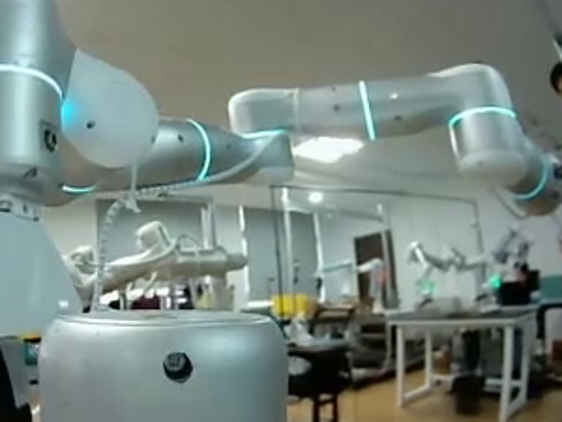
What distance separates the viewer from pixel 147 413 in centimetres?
5.6

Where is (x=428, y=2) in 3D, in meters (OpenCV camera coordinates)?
(1.027, -1.354, 2.200)

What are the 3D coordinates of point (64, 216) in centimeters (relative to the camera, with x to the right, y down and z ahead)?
(-246.3, 0.2, 409.4)

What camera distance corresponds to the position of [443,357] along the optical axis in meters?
4.288

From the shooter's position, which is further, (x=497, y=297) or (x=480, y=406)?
(x=497, y=297)

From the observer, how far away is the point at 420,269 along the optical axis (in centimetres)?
363.8

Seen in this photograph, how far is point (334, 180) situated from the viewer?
5180mm

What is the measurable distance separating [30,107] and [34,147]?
28 millimetres

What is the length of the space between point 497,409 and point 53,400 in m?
3.490

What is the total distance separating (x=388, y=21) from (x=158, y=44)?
1.530 metres

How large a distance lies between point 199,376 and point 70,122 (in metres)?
0.285

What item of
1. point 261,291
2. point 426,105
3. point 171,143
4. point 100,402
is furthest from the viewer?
point 261,291

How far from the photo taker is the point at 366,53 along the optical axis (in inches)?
109.64

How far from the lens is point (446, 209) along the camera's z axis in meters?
5.099

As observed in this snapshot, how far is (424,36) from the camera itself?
8.422 feet

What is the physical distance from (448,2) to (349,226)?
12.512 feet

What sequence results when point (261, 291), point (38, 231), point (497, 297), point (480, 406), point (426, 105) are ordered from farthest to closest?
point (261, 291) → point (497, 297) → point (480, 406) → point (426, 105) → point (38, 231)

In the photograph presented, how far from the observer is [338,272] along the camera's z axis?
17.354ft

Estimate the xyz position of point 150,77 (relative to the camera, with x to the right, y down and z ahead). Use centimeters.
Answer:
(-90.7, -102.9, 275.9)

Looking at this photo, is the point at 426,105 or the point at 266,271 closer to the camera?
the point at 426,105

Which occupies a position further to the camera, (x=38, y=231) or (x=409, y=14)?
(x=409, y=14)

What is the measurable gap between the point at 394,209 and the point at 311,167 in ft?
4.922

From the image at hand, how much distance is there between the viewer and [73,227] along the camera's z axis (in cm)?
411.7
